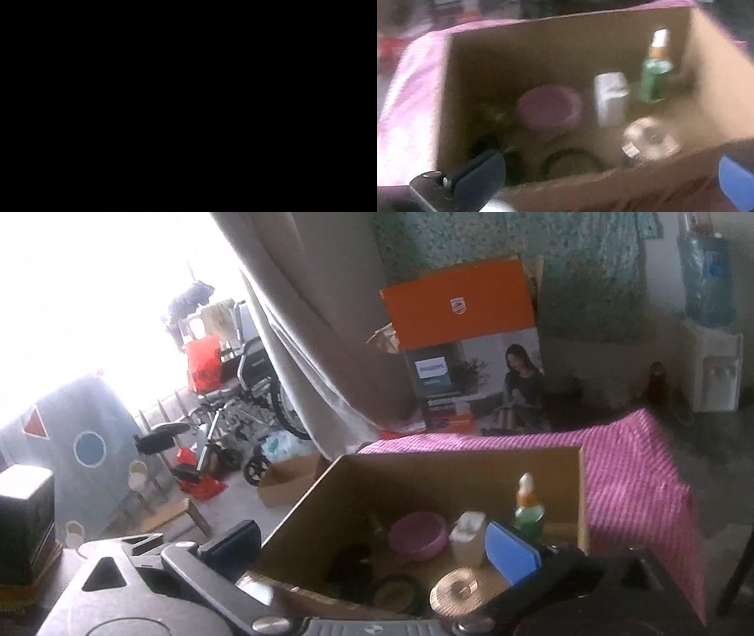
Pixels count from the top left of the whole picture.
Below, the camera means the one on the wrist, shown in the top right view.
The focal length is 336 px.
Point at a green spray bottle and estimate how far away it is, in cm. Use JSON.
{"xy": [656, 67], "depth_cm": 39.0}
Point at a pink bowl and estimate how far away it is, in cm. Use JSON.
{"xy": [548, 106], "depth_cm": 37.9}
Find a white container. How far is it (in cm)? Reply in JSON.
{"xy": [610, 97], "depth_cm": 35.6}
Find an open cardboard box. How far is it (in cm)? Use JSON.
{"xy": [735, 85], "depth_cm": 34.2}
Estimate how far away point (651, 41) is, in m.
0.419
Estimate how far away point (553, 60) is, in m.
0.391
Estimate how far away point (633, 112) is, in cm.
40.5
